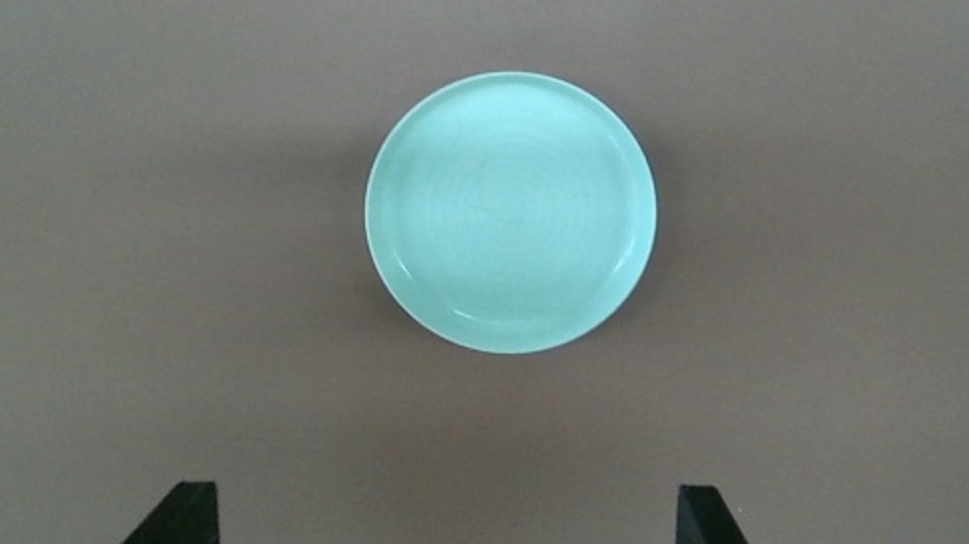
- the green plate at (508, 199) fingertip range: 0.346 meters
